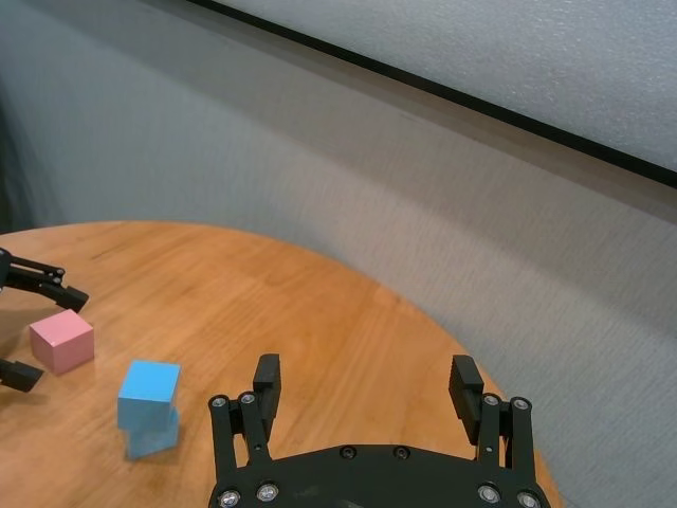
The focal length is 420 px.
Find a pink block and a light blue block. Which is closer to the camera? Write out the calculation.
Pink block: pixel (61, 339), depth ≈ 29.9 cm
Light blue block: pixel (146, 394), depth ≈ 24.8 cm
Compare the depths: 24.8 < 29.9
Closer: light blue block
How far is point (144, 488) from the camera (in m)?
0.259
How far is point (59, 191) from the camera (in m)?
1.028
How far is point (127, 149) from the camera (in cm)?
80.5
